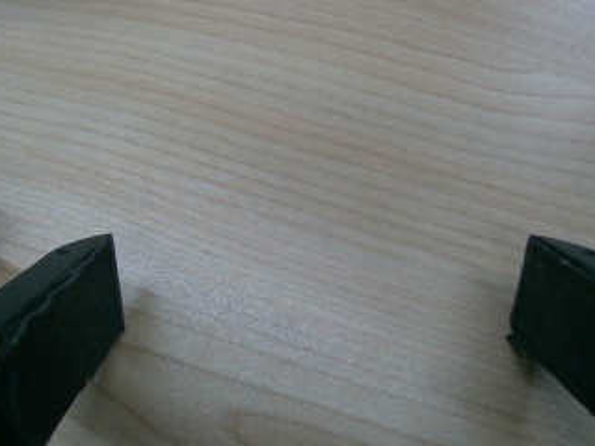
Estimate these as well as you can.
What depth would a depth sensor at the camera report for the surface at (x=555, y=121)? About 12.6cm
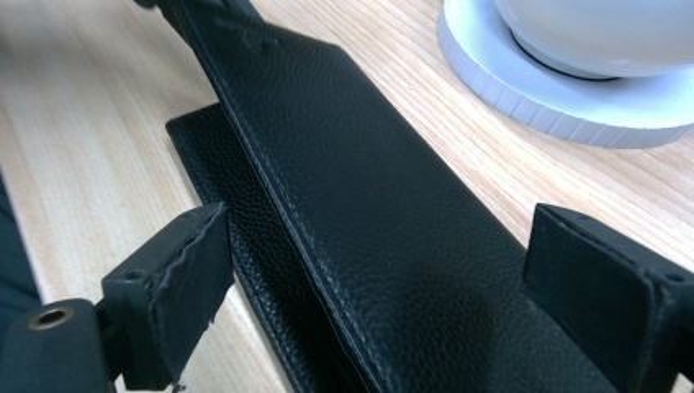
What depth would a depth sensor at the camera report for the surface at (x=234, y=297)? About 13.1cm
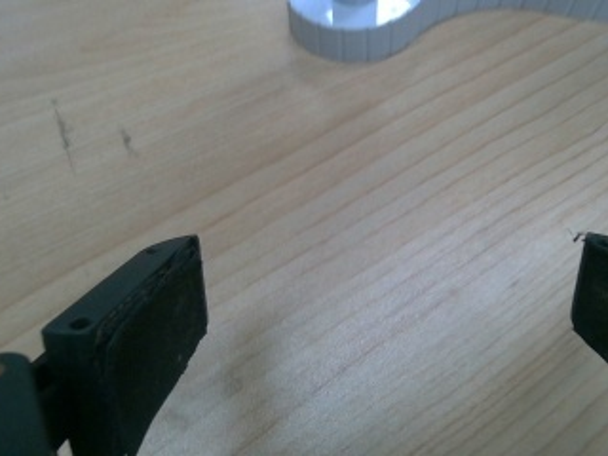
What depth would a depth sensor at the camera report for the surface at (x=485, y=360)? About 10.8cm
